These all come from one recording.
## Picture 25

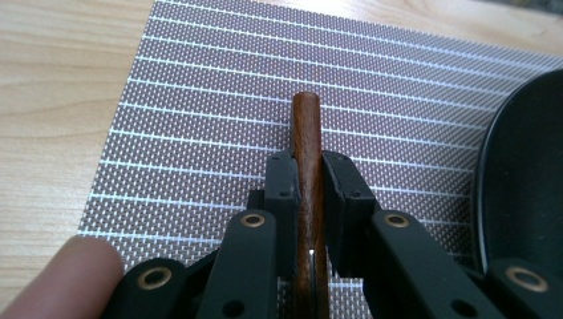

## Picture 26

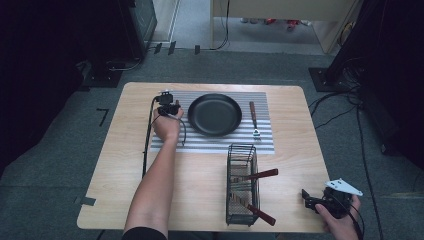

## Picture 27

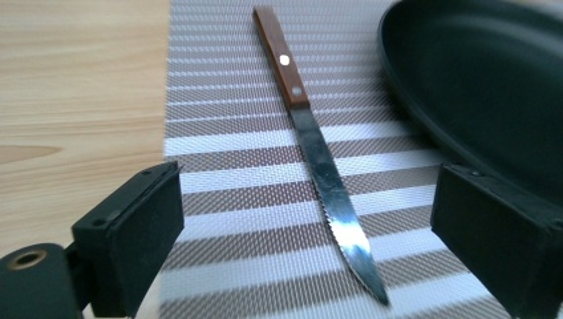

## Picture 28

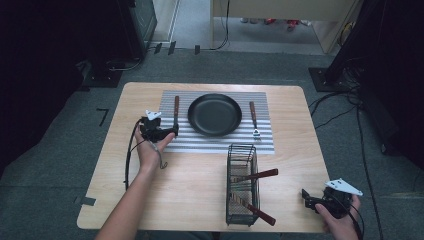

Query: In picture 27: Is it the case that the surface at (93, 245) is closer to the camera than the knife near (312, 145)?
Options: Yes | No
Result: Yes
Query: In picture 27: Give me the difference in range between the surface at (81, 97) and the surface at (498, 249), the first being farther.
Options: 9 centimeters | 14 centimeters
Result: 9 centimeters
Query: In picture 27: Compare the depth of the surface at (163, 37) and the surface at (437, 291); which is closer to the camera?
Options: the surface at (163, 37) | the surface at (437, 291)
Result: the surface at (437, 291)
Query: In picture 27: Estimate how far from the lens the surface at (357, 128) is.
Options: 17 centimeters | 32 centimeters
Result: 17 centimeters
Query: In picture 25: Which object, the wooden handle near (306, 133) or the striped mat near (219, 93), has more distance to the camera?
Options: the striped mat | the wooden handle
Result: the striped mat
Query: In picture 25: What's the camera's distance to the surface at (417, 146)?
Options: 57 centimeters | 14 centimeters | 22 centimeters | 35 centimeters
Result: 14 centimeters
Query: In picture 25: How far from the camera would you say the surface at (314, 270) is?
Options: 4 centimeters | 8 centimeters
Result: 8 centimeters
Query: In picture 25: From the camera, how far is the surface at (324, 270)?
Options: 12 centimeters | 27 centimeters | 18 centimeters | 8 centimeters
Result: 8 centimeters
